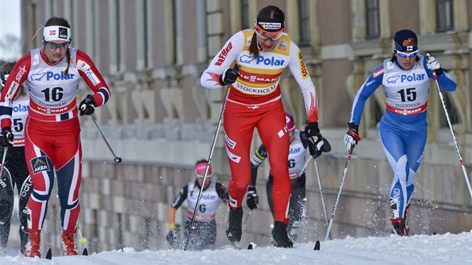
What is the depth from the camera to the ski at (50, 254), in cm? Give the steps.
Opposite edges: (46, 254), (88, 253)
Real size parallel to the image plane: about 33.2 cm
Apparent size = sqrt((88 - 46)^2 + (254 - 253)^2) = 42 px
Focal length: about 2330 px
Distance = focal length * real size / apparent size = 2330 * 33.2 / 42 = 1841.8 cm
